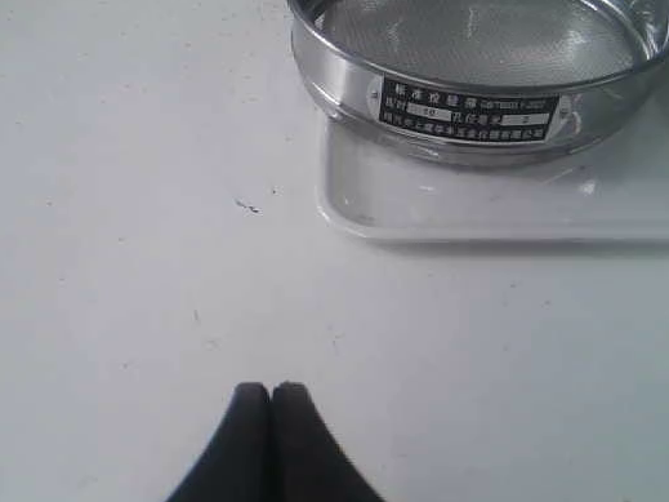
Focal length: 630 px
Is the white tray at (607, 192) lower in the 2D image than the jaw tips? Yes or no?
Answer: no
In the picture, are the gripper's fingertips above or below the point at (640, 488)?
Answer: above
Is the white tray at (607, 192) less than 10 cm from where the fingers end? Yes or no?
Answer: no
